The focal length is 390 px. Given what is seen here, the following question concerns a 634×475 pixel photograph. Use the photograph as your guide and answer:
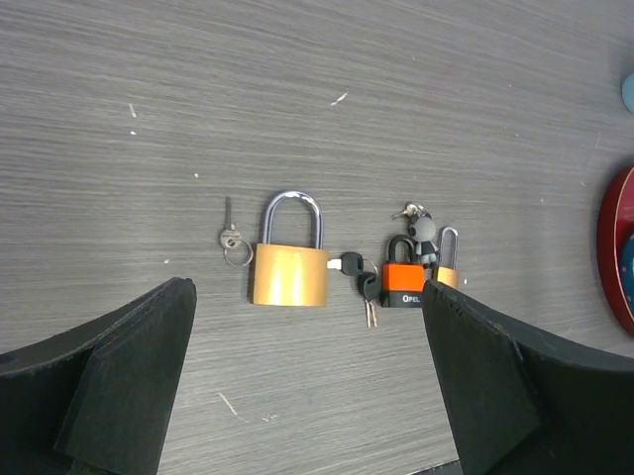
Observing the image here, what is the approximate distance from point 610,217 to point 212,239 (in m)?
0.536

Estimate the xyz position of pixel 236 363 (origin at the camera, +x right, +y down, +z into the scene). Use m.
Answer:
(-0.067, 0.102, 0.318)

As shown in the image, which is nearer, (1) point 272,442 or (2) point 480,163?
(1) point 272,442

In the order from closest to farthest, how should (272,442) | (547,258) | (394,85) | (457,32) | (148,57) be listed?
1. (148,57)
2. (272,442)
3. (394,85)
4. (457,32)
5. (547,258)

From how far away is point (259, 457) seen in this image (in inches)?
12.63

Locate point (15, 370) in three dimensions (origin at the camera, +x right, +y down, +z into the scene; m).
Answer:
(-0.050, 0.022, 0.064)

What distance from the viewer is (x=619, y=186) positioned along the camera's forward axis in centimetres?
54.2

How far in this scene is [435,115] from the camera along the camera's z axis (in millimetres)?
429

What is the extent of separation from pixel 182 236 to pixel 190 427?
0.150m

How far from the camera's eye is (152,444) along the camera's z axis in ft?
0.357

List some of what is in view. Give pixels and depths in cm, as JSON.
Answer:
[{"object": "large padlock", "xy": [289, 276], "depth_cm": 32.3}, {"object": "black keys", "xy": [369, 286], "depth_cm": 36.4}, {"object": "silver key", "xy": [230, 237], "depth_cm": 32.1}, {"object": "orange padlock", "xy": [403, 285], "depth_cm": 36.9}]

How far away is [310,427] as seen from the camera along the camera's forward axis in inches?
13.47

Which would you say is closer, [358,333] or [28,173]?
[28,173]

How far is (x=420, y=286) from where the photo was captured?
1.245 feet

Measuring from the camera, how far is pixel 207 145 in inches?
12.56

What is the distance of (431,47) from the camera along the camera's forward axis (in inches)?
17.07

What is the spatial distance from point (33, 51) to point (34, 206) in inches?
4.33

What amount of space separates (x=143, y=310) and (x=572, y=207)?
58.1 centimetres
